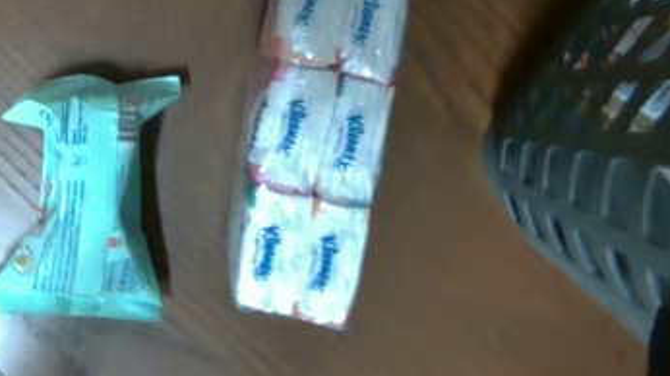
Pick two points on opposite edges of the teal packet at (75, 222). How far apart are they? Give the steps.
Real size ≈ 11.3 cm
Edge pixels: (68, 314), (87, 77)
Size in pixels = √((87 - 68)² + (314 - 77)²) = 238 px
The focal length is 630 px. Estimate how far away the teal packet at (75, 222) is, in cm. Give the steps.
Distance from the camera = focal length · real size / size in pixels = 630 · 11.3 / 238 = 29.9 cm
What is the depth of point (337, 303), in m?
0.267
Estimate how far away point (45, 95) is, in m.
0.280
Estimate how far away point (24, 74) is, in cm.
31.2
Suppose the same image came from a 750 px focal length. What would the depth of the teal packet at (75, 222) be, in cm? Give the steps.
Distance from the camera = focal length · real size / size in pixels = 750 · 11.3 / 238 = 35.6 cm
